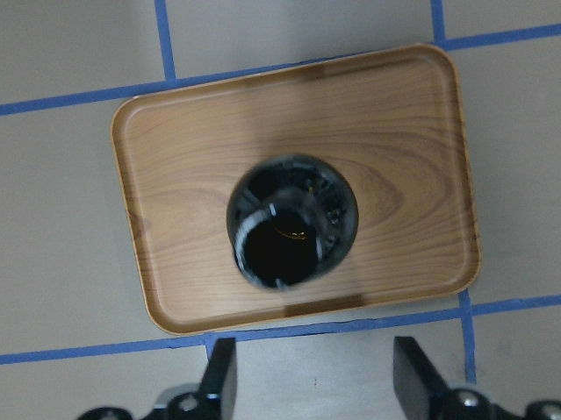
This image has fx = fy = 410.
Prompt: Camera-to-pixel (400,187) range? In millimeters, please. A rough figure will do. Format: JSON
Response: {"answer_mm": 368}

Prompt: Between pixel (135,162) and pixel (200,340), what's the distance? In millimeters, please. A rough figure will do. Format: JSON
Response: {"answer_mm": 181}

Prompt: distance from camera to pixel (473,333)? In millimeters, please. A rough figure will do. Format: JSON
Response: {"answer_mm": 380}

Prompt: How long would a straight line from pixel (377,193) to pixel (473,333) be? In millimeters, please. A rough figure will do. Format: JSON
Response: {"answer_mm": 162}

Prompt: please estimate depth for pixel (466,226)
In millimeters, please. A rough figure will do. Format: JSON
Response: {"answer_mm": 368}

